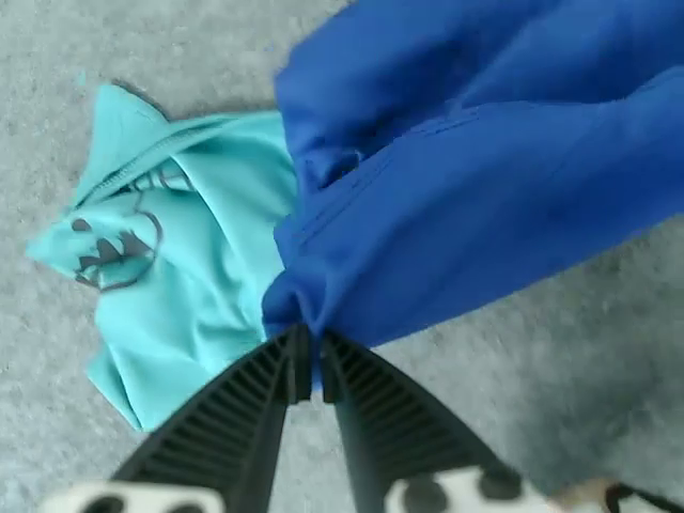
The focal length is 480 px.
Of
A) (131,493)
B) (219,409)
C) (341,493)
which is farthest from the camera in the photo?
(341,493)

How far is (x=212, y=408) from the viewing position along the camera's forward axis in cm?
9.6

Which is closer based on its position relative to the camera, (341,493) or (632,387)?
(632,387)

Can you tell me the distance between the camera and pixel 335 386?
0.379 ft

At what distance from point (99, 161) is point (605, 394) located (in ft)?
1.007

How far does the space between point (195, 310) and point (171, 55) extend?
6.14 inches

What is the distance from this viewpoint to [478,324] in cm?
25.7

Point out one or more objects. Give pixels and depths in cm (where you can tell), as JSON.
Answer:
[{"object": "blue shirt", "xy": [460, 192]}, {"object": "teal shirt", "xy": [183, 278], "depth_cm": 26.1}]

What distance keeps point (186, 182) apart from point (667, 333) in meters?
0.253

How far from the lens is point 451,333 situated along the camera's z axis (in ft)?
0.855

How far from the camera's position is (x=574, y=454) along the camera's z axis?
0.815ft

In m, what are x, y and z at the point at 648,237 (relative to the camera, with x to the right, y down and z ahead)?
(0.150, -0.010, 0.236)

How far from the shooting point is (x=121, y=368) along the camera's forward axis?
0.272m

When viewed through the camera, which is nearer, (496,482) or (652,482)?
(496,482)

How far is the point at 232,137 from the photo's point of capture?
10.34 inches

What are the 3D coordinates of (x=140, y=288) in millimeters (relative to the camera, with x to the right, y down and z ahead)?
(-106, 16, 257)

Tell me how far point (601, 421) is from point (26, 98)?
39.7 centimetres

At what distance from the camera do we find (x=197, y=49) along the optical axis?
289 millimetres
